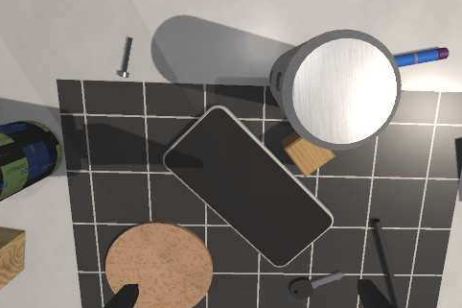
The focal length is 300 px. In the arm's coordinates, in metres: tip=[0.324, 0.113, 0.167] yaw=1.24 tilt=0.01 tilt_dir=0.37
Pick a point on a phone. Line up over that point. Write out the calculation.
Phone: at (247, 186)
Where the gripper would land: (252, 180)
Offset right in the image ≈ -0.004 m
Offset up in the image ≈ -0.007 m
Image right, in the arm's axes = (cos(yaw), sin(yaw)) = (cos(1.24), sin(1.24)) = (0.325, 0.946)
Image up, in the arm's axes = (-sin(yaw), cos(yaw)) = (-0.946, 0.325)
Move = offset right × image right + offset up × image up = -0.004 × (0.325, 0.946) + (-0.007) × (-0.946, 0.325) = (0.005, -0.006) m
New position = tip + move = (0.324, 0.113) + (0.005, -0.006) = (0.329, 0.107) m
Distance to move = √(0.005² + (-0.006)²) = 0.008 m
Lined up before the move (within 0.02 m)? 0.008 < 0.02, so yes
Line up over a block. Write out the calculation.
Block: at (306, 154)
Where the gripper would land: (252, 180)
Offset right in the image ≈ 0.044 m
Offset up in the image ≈ 0.030 m
Image right, in the arm's axes = (cos(yaw), sin(yaw)) = (cos(1.24), sin(1.24)) = (0.325, 0.946)
Image up, in the arm's axes = (-sin(yaw), cos(yaw)) = (-0.946, 0.325)
Move = offset right × image right + offset up × image up = 0.044 × (0.325, 0.946) + 0.030 × (-0.946, 0.325) = (-0.014, 0.051) m
New position = tip + move = (0.324, 0.113) + (-0.014, 0.051) = (0.310, 0.164) m
Distance to move = √((-0.014)² + 0.051²) = 0.053 m
Lined up before the move (within 0.02 m)? 0.053 ≥ 0.02, so no
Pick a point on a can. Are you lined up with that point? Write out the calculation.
Can: at (337, 88)
Where the gripper would land: (252, 180)
Offset right in the image ≈ 0.039 m
Offset up in the image ≈ 0.089 m
Image right, in the arm's axes = (cos(yaw), sin(yaw)) = (cos(1.24), sin(1.24)) = (0.325, 0.946)
Image up, in the arm's axes = (-sin(yaw), cos(yaw)) = (-0.946, 0.325)
Move = offset right × image right + offset up × image up = 0.039 × (0.325, 0.946) + 0.089 × (-0.946, 0.325) = (-0.072, 0.066) m
New position = tip + move = (0.324, 0.113) + (-0.072, 0.066) = (0.252, 0.179) m
Distance to move = √((-0.072)² + 0.066²) = 0.098 m
Lined up (within 0.02 m)? 0.098 ≥ 0.02, so no
